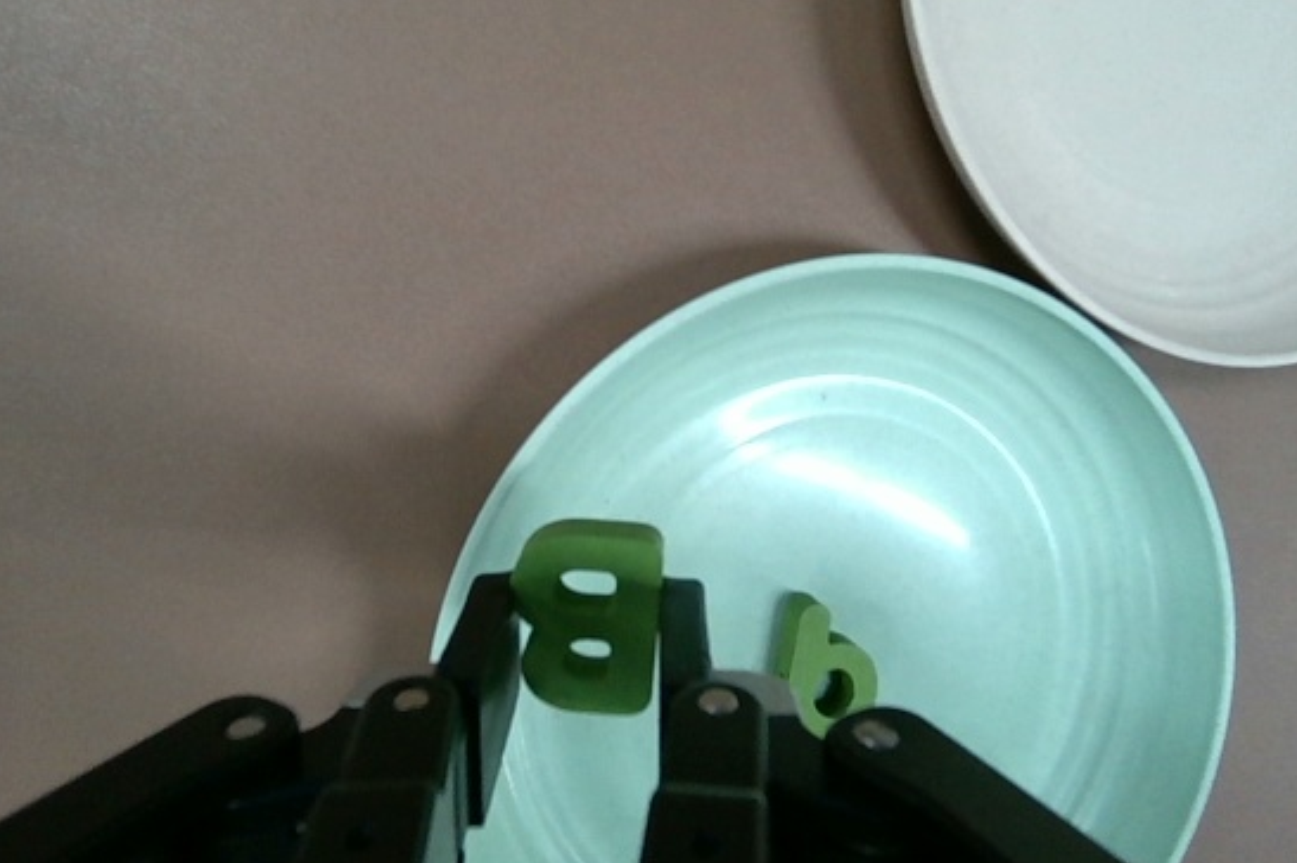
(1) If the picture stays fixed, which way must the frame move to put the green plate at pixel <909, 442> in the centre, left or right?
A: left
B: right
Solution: B
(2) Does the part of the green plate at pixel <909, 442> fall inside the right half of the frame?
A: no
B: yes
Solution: B
